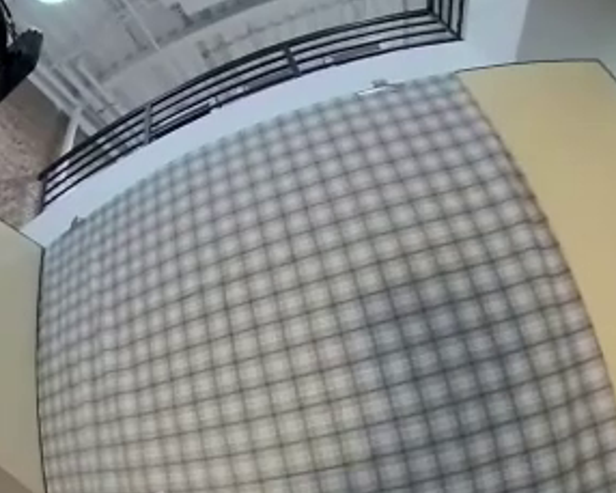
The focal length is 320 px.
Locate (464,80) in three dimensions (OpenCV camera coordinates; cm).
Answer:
(56.1, -64.6, 118.0)

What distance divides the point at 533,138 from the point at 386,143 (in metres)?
0.49

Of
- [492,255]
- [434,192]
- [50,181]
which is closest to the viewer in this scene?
[492,255]

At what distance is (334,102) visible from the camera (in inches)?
48.80

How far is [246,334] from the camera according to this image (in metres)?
0.87

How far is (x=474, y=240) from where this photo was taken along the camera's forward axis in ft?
2.86

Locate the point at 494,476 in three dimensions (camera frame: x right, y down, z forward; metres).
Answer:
(0.454, 0.505, 0.565)

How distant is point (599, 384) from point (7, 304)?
2.06m

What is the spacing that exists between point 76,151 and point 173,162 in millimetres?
2659

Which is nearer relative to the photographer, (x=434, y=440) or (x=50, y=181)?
(x=434, y=440)

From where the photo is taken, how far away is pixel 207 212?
1115 millimetres

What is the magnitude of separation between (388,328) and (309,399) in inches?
10.88

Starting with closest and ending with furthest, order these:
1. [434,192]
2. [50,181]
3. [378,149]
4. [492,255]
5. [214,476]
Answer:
[214,476] → [492,255] → [434,192] → [378,149] → [50,181]

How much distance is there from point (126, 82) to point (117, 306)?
425.7 centimetres

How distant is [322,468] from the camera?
0.66 metres

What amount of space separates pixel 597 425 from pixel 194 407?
1.09m

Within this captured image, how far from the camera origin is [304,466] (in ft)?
2.19

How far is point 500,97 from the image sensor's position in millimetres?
1109

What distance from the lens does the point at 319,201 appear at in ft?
3.39

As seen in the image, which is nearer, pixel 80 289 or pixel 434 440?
pixel 434 440

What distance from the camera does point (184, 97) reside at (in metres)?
2.97

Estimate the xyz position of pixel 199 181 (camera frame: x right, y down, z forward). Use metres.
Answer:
(-0.386, -0.244, 1.196)

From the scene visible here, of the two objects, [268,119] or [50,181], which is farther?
[50,181]
